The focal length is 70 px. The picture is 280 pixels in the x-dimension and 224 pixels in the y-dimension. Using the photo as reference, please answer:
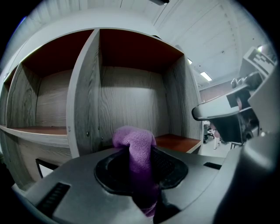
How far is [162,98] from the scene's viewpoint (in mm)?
259

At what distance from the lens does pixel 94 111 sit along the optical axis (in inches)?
4.88

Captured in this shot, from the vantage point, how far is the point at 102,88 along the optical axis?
189mm

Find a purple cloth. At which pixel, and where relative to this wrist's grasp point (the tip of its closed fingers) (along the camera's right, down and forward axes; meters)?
(133,147), offset (-0.015, -0.004, -0.025)

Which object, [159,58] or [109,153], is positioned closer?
[109,153]

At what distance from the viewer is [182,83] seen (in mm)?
183

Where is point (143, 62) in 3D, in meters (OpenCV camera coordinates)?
(0.013, -0.175, 0.203)

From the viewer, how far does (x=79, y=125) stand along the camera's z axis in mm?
63

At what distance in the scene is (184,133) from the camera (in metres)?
0.184

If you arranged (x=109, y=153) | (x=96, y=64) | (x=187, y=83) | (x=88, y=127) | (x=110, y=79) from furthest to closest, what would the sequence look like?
(x=110, y=79) > (x=187, y=83) > (x=96, y=64) > (x=88, y=127) > (x=109, y=153)

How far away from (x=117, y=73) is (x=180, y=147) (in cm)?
28.7

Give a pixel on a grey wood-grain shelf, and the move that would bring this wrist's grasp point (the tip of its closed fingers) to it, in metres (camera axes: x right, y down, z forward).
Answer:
(130, 96), offset (-0.036, -0.105, 0.106)

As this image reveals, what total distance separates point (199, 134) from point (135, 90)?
23.9 cm

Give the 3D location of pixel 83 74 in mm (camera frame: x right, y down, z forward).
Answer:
(-81, -55, 71)

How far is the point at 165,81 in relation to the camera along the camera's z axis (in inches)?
10.15

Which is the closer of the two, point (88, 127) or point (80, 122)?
point (80, 122)

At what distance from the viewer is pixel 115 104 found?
0.645 feet

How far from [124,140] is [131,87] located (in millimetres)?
181

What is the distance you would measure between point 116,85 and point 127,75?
56 millimetres
